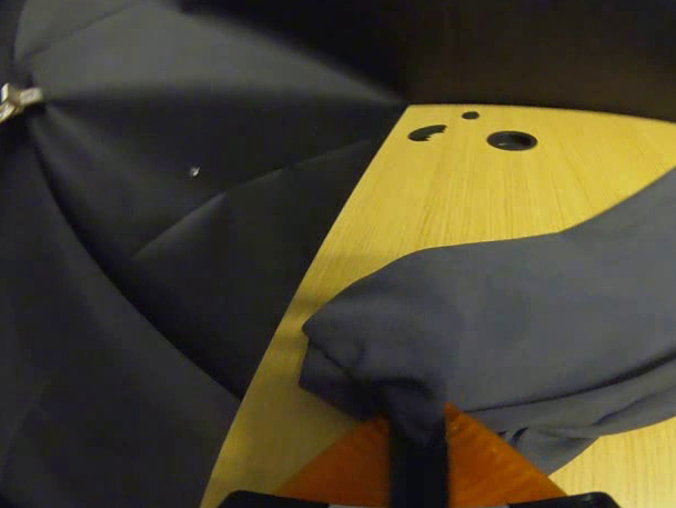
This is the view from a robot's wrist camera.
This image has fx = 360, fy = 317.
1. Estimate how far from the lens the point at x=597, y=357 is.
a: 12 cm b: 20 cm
a
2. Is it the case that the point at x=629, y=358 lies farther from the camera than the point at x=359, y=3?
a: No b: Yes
a
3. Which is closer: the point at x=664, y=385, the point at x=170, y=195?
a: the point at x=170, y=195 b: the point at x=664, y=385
b
